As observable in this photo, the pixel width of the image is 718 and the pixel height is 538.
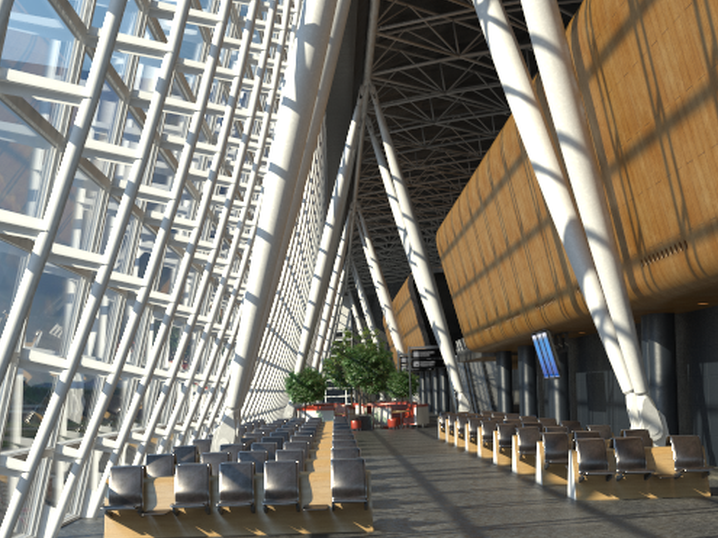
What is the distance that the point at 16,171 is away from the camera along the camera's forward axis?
38.6ft

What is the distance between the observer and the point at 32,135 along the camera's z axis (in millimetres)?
12072

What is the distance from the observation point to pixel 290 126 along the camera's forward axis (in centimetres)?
2226

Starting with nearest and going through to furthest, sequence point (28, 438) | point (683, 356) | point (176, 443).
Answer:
point (28, 438), point (683, 356), point (176, 443)

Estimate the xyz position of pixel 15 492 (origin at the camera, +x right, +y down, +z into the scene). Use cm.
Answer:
(-349, 226, 1265)

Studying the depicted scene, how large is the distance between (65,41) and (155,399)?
38.7ft

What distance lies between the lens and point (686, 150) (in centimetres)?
1831

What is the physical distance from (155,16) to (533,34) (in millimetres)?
8414

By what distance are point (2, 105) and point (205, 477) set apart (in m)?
5.94

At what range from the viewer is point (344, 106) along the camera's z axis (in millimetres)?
56629

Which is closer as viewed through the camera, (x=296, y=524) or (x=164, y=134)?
(x=296, y=524)

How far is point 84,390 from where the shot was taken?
1696cm

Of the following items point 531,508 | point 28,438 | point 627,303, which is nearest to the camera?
point 28,438

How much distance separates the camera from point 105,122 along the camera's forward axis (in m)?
15.1

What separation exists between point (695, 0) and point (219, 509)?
28.0ft

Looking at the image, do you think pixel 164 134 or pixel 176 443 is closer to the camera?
pixel 164 134

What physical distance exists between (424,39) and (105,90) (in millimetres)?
40906

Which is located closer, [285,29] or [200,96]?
[200,96]

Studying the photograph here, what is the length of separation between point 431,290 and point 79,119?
45.3 meters

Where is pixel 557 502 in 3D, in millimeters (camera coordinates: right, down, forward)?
(2814, 3316, 18158)

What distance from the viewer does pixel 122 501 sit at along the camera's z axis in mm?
15107

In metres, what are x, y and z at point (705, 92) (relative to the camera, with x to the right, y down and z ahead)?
(4.38, -2.21, 16.98)

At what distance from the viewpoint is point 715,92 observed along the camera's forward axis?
16616mm
